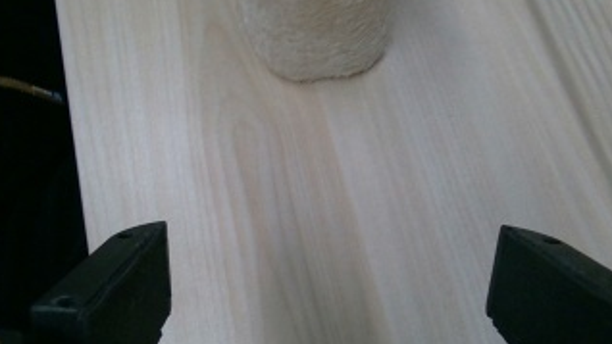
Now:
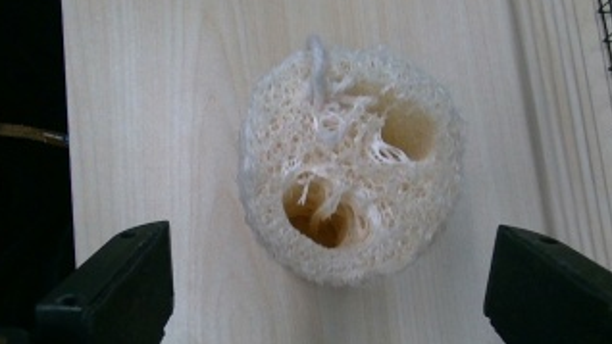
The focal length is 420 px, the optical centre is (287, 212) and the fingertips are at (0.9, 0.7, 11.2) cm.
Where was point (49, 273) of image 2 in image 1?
[45, 206]
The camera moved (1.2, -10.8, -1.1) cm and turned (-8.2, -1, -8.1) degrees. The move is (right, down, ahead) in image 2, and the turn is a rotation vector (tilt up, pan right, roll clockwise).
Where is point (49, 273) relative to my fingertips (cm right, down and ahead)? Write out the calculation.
Same point in image 1: (45, 206)
Lens distortion: small
Without the rotation = (45, 206) rotated by (8.2, 1, 8.1) degrees = (58, 112)
Shift in y = 112 - 273 = -161 px
Pixels from centre = 112 - 212 = -100 px
Depth = (focal length * move down - pixels from centre * move ahead) / shift = (420 * (-10.8) - (-100) * (-1.1)) / (-161) = (-4536 - 110) / (-161) = -4646 / (-161) = 28.9 cm
Right of the camera ≈ -16.6 cm
Down from the camera ≈ 4.2 cm
Offset = (right, down, depth) - fingertips = (-16.6, 4.2, 28.9) - (0.9, 0.7, 11.2) = (-17.5, 3.5, 17.7) cm
Would the fingertips close on that exact spot? no
